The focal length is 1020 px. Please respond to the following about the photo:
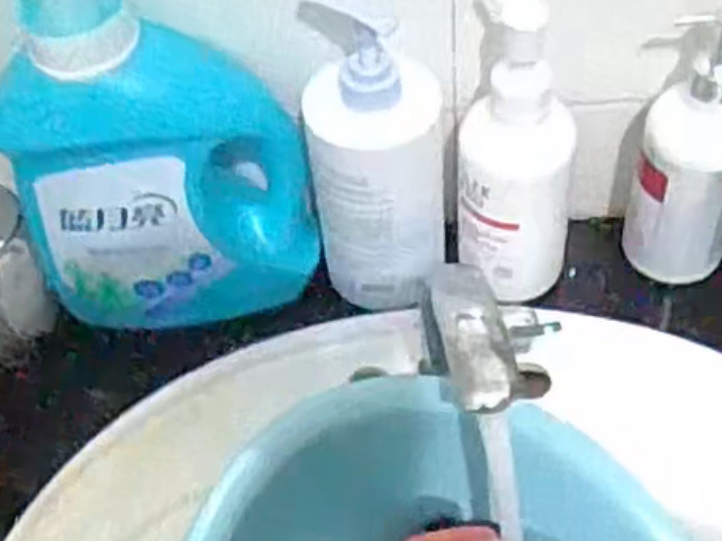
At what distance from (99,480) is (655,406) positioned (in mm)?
342

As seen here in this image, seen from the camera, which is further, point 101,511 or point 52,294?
point 52,294

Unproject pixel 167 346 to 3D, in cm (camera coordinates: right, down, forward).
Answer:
(-13.6, 5.3, 71.8)

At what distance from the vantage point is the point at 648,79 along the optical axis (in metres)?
0.627

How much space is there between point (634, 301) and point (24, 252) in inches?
16.64

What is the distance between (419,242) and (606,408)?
15.9cm

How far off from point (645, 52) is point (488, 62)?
10.5cm

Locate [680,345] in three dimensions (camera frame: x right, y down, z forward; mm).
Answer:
(205, 48, 648)

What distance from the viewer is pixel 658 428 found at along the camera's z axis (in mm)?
634

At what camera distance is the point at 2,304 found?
2.049ft

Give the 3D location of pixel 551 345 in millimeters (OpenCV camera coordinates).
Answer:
(122, 48, 649)

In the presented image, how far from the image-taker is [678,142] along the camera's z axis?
0.610 metres

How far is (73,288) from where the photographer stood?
25.76 inches

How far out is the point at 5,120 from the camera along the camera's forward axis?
22.21 inches

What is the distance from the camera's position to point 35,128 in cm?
57.6

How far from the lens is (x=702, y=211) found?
0.631 m

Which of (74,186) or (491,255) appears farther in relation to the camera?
(491,255)

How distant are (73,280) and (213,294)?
0.289ft

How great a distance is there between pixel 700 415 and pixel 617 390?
5.3 centimetres

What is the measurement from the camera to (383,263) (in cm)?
64.6
